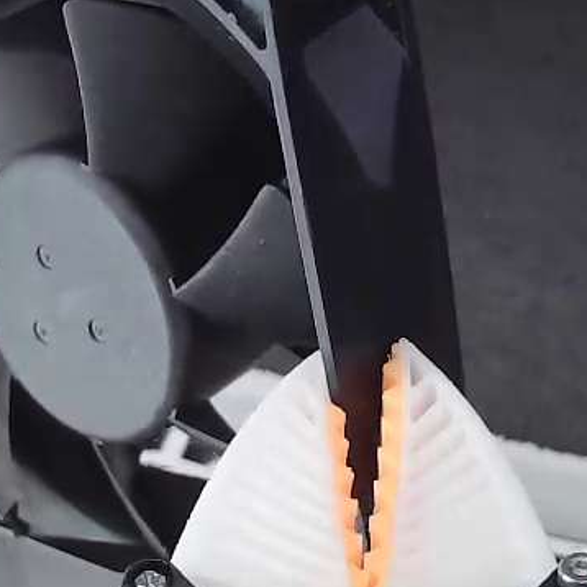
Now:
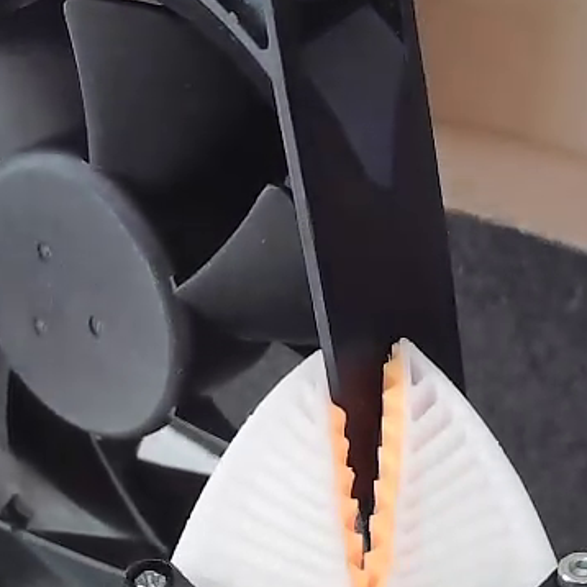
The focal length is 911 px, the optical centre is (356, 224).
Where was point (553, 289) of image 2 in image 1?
hidden
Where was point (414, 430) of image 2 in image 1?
moved
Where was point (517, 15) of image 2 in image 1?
out of view
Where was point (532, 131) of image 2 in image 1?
out of view
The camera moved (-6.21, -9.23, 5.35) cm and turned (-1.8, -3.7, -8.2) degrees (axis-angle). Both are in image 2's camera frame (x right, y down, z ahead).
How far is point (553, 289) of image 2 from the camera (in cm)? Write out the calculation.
Match in image 1: hidden, so can't triangulate
Depth by eye ≈ 26.2 cm
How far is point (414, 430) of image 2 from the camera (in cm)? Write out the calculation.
Match in image 1: it moved, so can't triangulate
Depth by eye ≈ 12.4 cm
